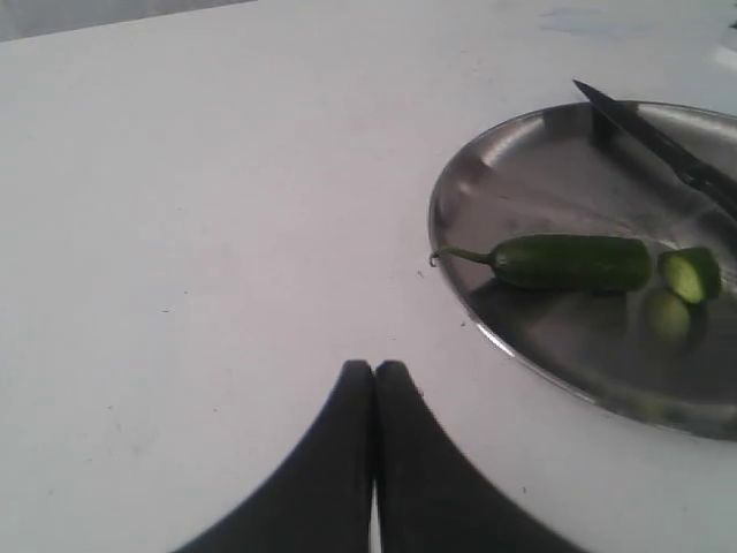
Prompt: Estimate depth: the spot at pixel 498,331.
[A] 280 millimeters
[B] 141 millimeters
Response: [A]

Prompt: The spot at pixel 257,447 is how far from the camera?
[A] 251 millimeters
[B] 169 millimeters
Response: [A]

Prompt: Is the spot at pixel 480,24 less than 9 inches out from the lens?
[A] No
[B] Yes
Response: [A]

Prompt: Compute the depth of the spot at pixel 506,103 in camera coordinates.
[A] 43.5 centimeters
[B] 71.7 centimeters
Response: [A]

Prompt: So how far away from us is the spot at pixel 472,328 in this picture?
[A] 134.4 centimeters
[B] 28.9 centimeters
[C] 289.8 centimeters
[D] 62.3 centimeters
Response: [B]

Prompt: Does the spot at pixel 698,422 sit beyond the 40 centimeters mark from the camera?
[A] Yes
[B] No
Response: [B]

